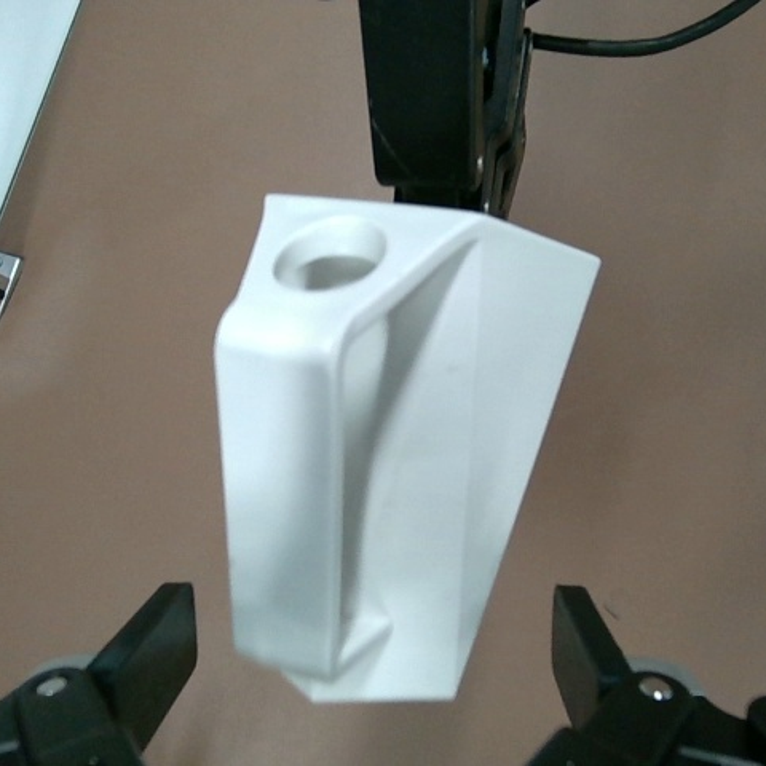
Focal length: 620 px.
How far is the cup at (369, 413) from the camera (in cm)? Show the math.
Real size ≈ 14.2 cm
Endpoints: (283, 674), (438, 209)
Size in pixels = √((438 − 283)² + (674 − 209)²) = 490 px
Depth = focal length × real size / size in pixels = 620 × 14.2 / 490 = 18.0 cm
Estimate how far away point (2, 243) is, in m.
0.609
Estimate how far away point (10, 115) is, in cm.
62.1
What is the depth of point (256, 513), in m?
0.163
